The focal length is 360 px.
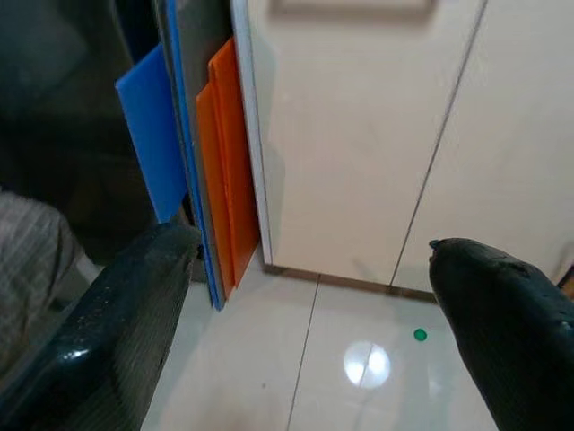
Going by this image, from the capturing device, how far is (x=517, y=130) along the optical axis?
51.1 centimetres

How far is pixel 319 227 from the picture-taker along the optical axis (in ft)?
2.462

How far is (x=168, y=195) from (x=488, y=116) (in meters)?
0.496

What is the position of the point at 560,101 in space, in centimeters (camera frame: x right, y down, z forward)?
(35.9, -14.3, 47.0)

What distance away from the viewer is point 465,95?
48.9 cm

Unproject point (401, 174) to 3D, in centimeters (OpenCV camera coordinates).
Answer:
(19.3, -6.0, 60.6)

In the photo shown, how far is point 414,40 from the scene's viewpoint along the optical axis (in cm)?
45.0

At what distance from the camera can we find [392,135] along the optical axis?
0.555m

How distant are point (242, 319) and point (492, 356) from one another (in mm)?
841

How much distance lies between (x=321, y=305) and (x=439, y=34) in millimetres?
641

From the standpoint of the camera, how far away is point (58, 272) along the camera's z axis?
0.669 meters

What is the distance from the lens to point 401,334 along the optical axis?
0.835 meters

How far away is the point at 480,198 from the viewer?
0.610m

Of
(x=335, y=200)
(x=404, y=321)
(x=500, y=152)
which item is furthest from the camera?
(x=404, y=321)

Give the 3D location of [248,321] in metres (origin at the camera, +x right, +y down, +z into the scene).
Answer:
(-0.091, 0.265, 0.865)

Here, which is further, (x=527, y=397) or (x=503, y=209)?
(x=503, y=209)

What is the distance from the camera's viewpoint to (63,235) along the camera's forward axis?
665 mm

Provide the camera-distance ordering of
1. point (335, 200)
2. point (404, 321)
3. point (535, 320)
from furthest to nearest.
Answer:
point (404, 321) > point (335, 200) > point (535, 320)

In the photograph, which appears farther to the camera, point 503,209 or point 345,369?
point 345,369

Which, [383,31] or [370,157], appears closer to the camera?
[383,31]

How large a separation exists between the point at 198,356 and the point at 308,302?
0.931 feet

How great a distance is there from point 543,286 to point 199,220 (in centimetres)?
62.1

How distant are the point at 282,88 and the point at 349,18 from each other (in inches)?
5.31
